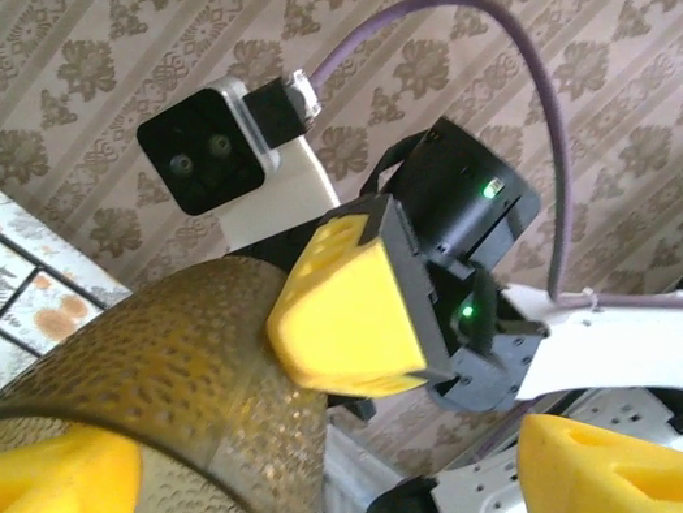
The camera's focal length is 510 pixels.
Prompt: Next: the point at x=26, y=302 or the point at x=600, y=134, which is closer to the camera?
Response: the point at x=26, y=302

Prompt: please estimate depth for the point at x=448, y=175
I need it in centimetres. No need to be exact.
Response: roughly 24 cm

Prompt: please estimate depth for the point at x=351, y=112
I need it in centimetres. No need to be exact.
Response: roughly 61 cm

Prompt: Could you figure out which of the point at x=302, y=236 and the point at x=537, y=107 is farther away?
Response: the point at x=537, y=107

Prompt: What's the camera depth reading for the point at x=55, y=184, in centimetres? No need to be exact.
Response: roughly 61 cm

